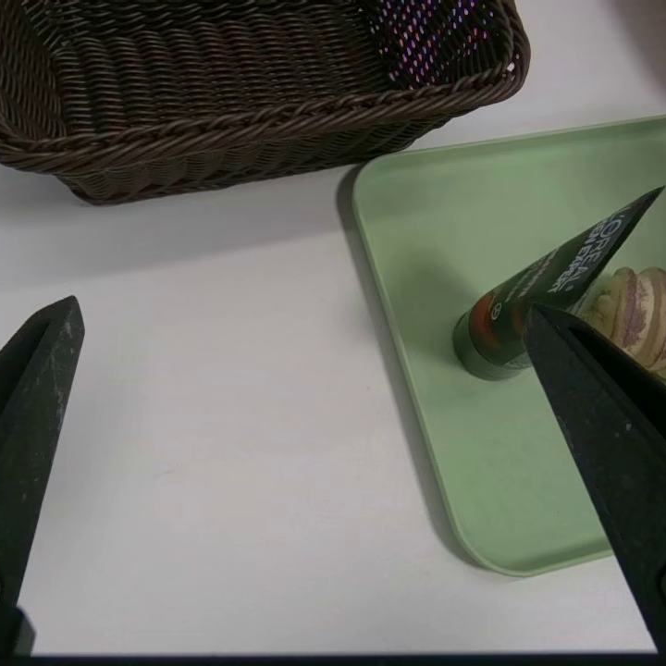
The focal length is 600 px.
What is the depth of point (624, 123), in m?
0.417
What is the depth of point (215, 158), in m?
0.342
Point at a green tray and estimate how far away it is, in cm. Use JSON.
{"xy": [498, 500], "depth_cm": 33.1}
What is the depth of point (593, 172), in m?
0.413
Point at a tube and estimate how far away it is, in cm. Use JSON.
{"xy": [551, 287], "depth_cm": 26.9}
